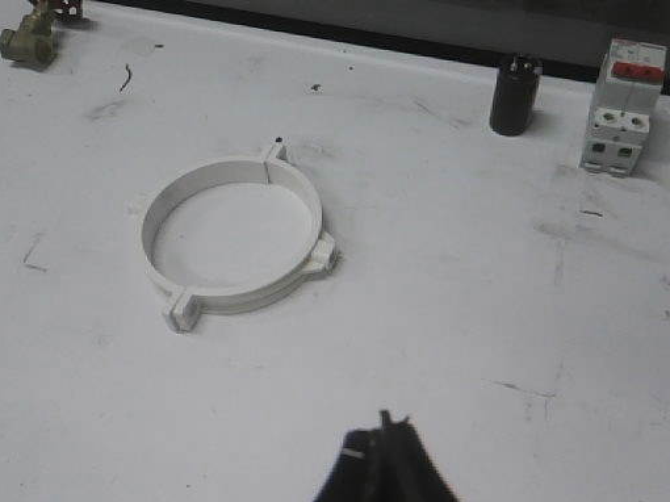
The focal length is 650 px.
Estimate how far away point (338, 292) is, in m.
0.412
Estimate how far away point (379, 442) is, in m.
0.107
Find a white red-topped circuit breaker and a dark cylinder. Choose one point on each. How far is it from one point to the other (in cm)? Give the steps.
White red-topped circuit breaker: pixel (628, 88), depth ≈ 41.8 cm
Dark cylinder: pixel (520, 71), depth ≈ 44.6 cm
Gap in the image plane ≈ 6.6 cm
Depth gap = 44.6 - 41.8 = 2.8 cm
Straight-line distance = sqrt(gap in the image plane^2 + depth gap^2) = sqrt(6.6^2 + 2.8^2) = 7.2 cm
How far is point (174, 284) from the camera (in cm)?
39.3
